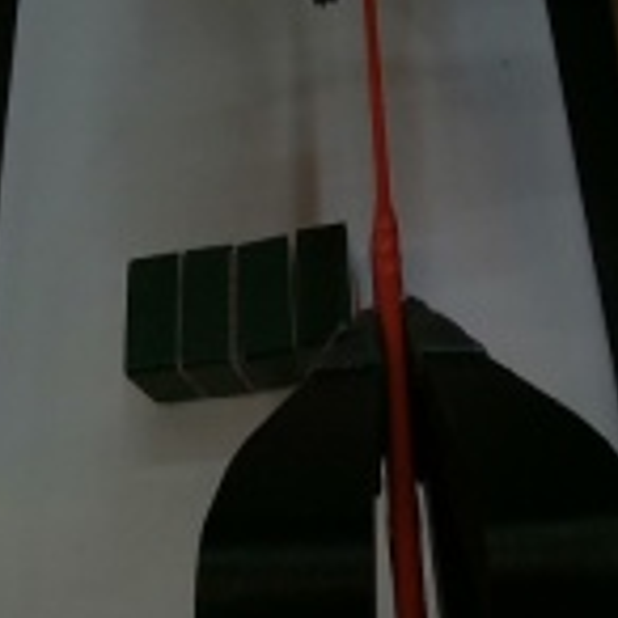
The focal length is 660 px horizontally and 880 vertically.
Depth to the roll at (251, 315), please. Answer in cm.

24.7 cm

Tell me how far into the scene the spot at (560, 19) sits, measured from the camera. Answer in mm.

305 mm

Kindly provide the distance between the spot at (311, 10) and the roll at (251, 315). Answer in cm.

14.1 cm

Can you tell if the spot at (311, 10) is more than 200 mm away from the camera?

Yes

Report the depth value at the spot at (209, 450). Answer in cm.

27.7 cm

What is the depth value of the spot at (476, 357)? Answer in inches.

4.3 in

